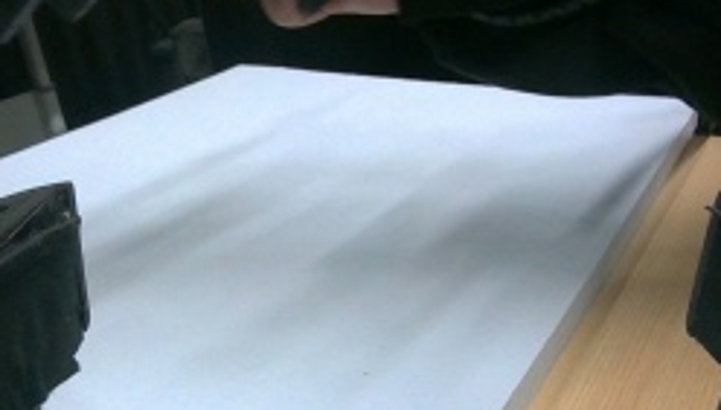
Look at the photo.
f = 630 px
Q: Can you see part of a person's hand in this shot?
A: Yes, part of a hand is visible at the top edge.
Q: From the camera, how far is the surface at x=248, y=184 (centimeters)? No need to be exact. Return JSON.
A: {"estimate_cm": 45}
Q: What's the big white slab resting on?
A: It's resting on a light wood-grain surface.
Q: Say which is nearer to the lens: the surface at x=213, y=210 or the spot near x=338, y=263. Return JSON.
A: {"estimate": "spot near x=338, y=263"}
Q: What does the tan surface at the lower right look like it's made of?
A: Wood or wood laminate
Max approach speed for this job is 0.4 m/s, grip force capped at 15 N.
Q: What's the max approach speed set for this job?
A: The max approach speed is 0.4 m/s.
